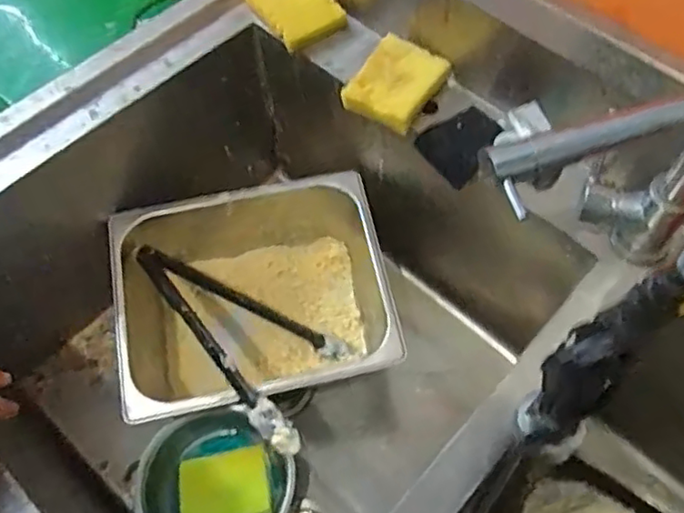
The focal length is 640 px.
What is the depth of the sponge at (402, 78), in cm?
71.7
